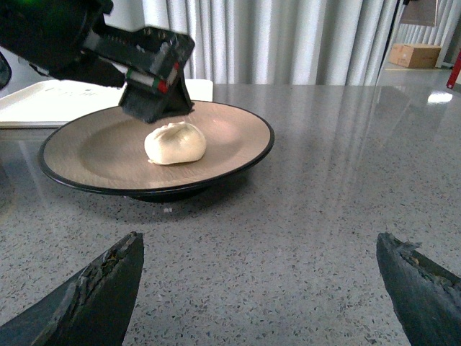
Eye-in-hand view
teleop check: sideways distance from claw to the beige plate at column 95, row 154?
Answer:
Left: 14.4 centimetres
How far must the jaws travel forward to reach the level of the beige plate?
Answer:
18.3 centimetres
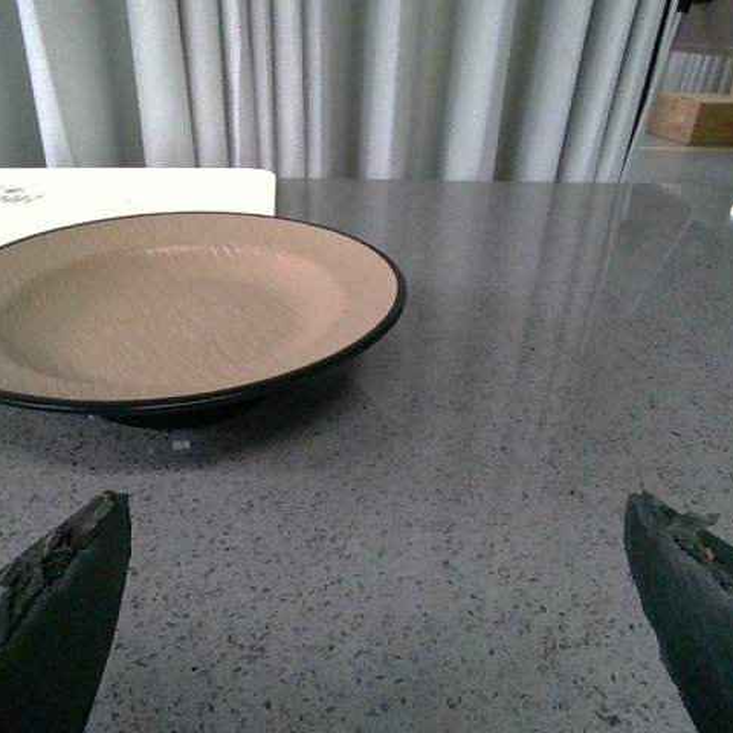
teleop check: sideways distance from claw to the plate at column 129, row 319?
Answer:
Left: 10.5 centimetres
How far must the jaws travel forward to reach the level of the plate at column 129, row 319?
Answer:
21.2 centimetres
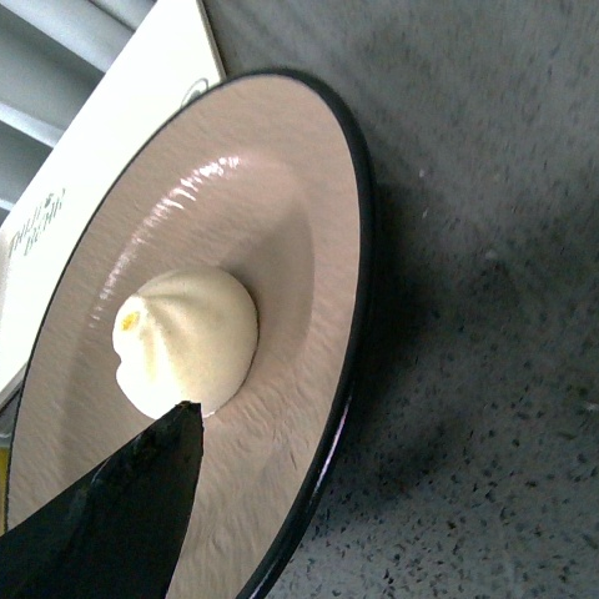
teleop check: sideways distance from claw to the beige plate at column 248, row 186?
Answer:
Left: 5.0 centimetres
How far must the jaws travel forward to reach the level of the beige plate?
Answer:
12.4 centimetres
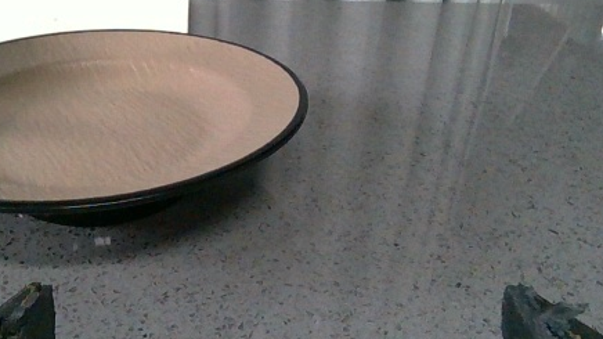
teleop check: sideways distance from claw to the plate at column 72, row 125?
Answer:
Left: 9.5 centimetres
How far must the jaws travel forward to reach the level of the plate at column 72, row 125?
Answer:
21.7 centimetres
